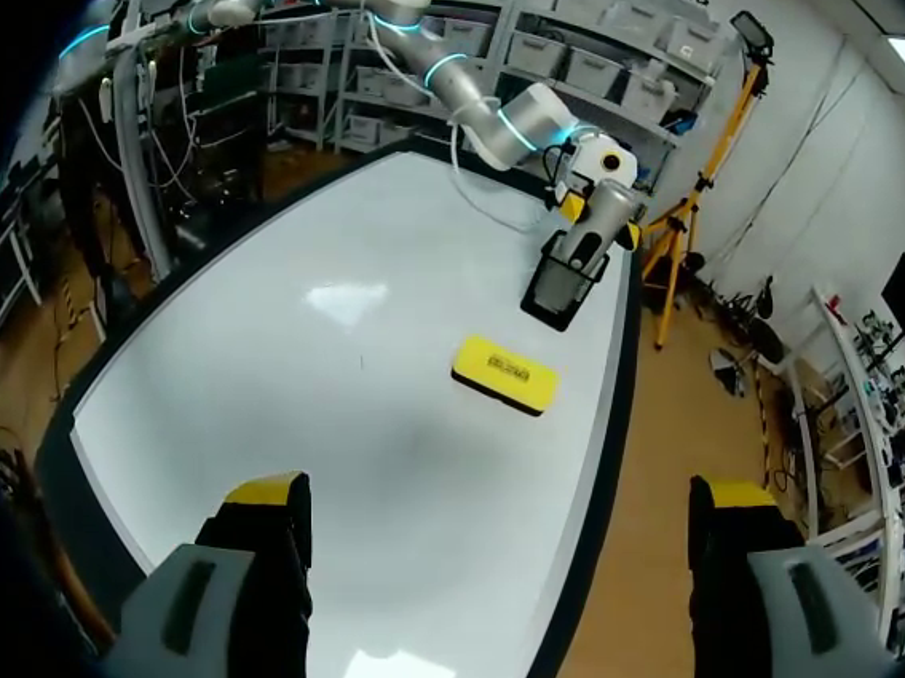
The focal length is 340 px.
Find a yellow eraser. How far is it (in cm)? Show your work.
Position in the image: (493, 370)
Opposite edges: (459, 354), (553, 398)
Span in the image = √((553 − 459)² + (398 − 354)²) = 104 px
Physical span ≈ 10.7 cm
Distance = focal length × physical span ÷ span in the image = 340 × 10.7 ÷ 104 = 35.0 cm
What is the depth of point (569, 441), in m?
0.34
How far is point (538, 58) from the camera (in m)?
1.33
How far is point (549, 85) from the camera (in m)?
1.46
